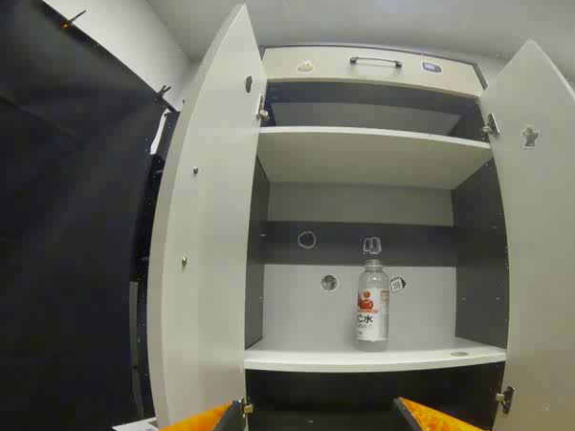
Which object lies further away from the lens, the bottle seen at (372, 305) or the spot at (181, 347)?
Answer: The bottle seen at (372, 305).
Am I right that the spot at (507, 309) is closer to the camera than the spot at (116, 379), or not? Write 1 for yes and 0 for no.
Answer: 1
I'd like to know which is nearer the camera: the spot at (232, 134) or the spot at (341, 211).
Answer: The spot at (232, 134).
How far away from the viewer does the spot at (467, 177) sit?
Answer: 25.1 in.
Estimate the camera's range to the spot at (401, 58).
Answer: 23.0 in.
